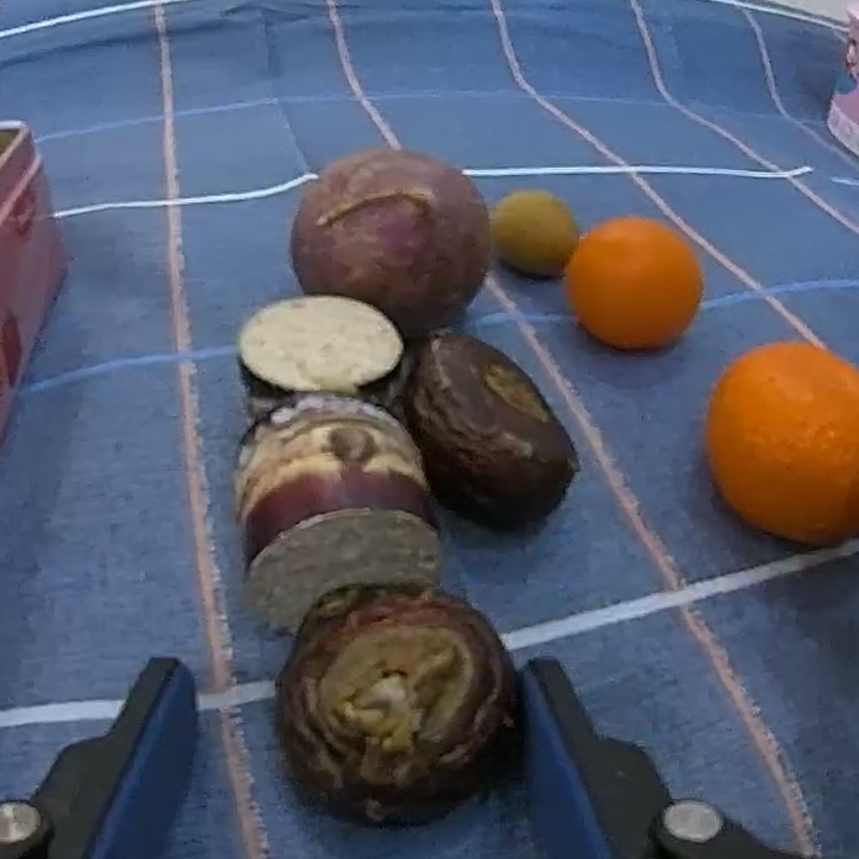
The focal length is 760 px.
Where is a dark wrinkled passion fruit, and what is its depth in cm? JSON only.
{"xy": [397, 720], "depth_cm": 9.7}
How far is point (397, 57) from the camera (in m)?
0.333
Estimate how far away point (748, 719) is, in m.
0.118
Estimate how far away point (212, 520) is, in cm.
14.8
